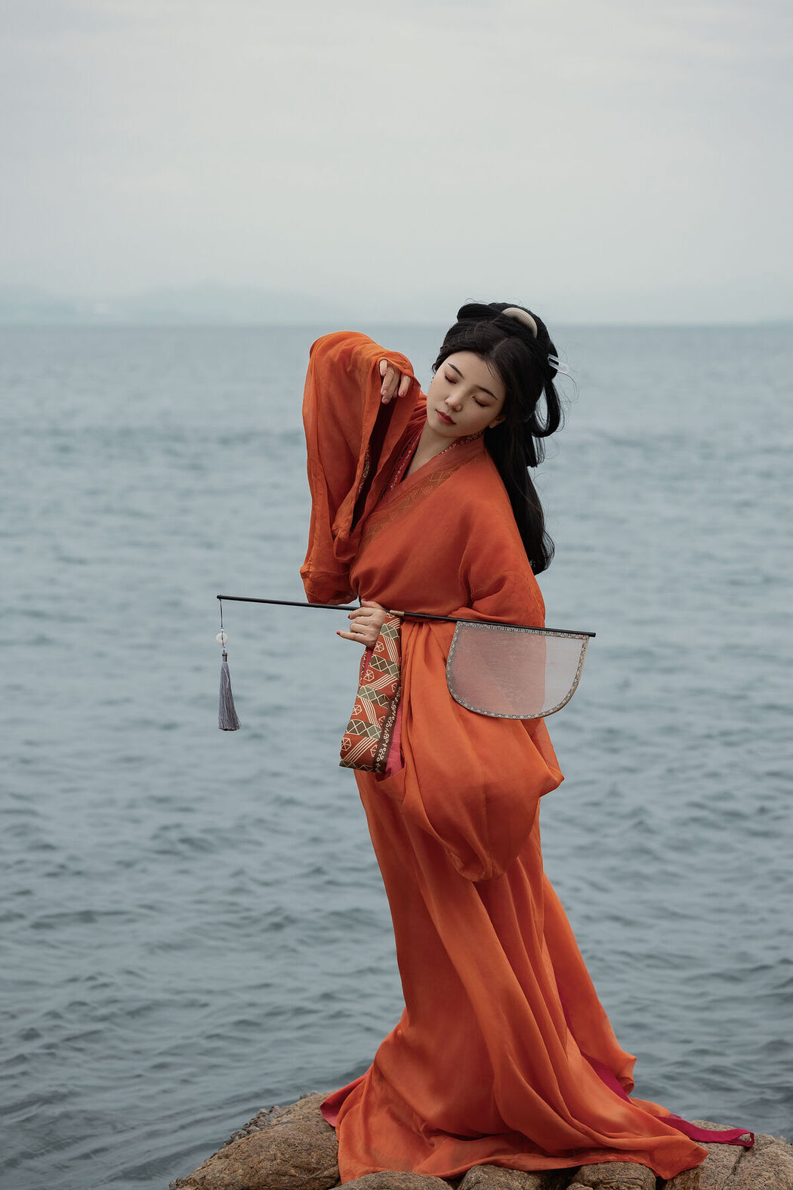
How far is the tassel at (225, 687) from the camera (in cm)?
420.0
